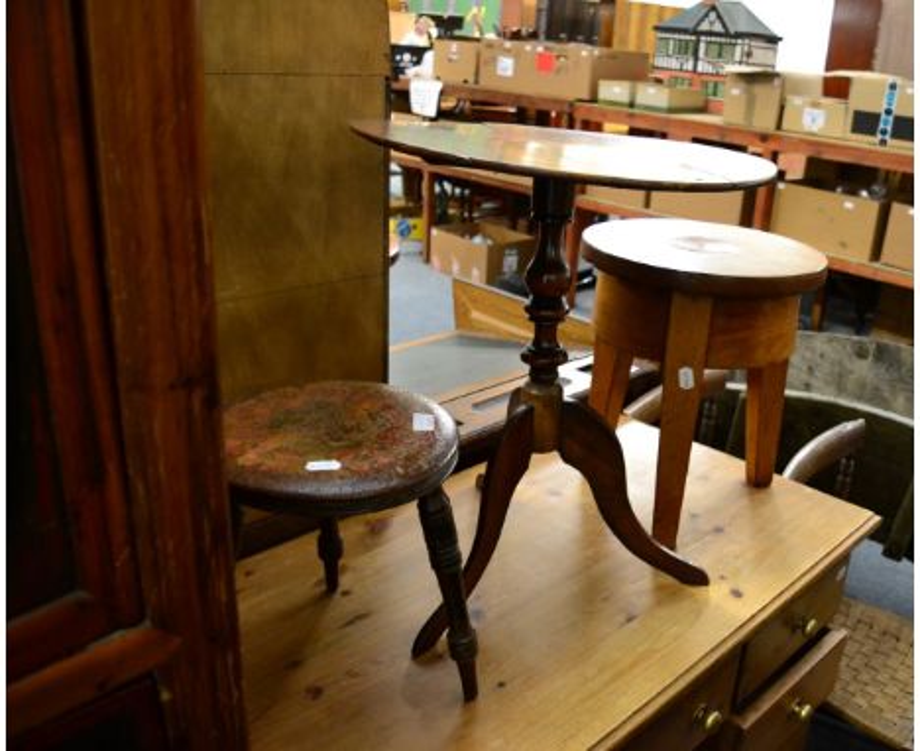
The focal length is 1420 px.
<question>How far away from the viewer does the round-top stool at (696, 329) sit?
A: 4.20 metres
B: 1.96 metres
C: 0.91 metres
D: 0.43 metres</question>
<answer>B: 1.96 metres</answer>
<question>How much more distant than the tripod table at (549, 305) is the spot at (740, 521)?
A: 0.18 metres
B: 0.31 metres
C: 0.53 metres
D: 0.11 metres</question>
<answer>B: 0.31 metres</answer>
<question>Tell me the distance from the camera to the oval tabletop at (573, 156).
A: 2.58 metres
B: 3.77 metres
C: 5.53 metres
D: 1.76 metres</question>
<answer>D: 1.76 metres</answer>
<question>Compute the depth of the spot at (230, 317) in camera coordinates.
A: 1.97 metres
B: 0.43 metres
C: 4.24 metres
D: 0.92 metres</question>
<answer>A: 1.97 metres</answer>
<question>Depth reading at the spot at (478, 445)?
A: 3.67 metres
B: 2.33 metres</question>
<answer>B: 2.33 metres</answer>
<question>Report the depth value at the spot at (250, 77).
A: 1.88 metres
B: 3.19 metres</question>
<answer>A: 1.88 metres</answer>
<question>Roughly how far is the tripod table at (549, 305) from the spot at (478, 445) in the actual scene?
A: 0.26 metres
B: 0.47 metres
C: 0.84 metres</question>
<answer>B: 0.47 metres</answer>
